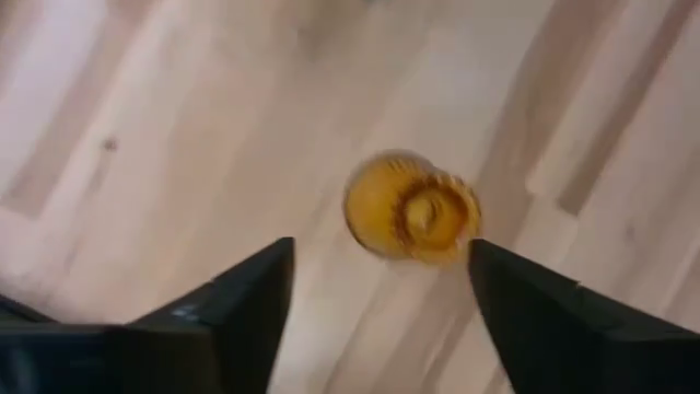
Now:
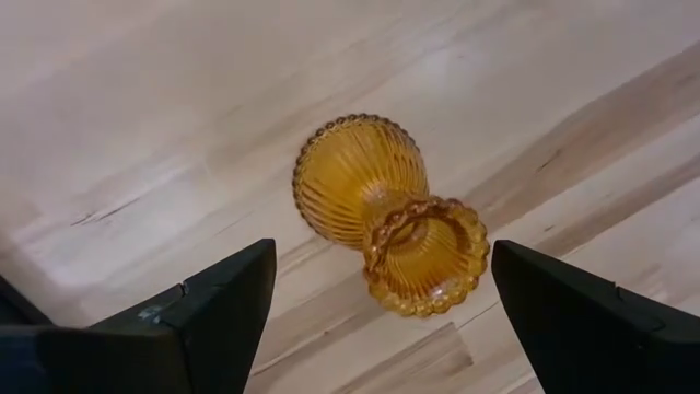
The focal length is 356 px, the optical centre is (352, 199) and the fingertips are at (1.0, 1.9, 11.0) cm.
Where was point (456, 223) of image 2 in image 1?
[452, 195]
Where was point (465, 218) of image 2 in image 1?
[453, 189]
